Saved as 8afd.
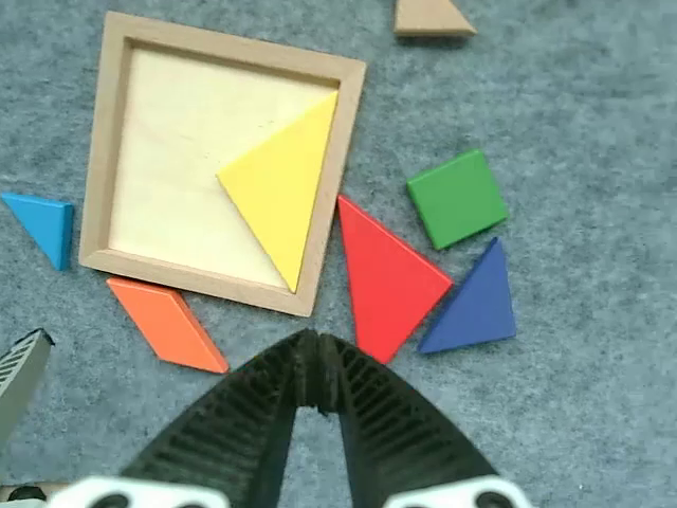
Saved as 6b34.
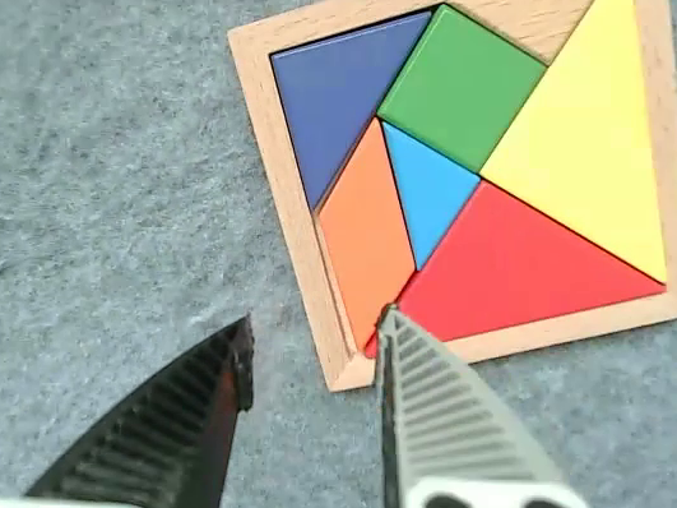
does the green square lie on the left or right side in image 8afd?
right
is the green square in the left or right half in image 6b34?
right
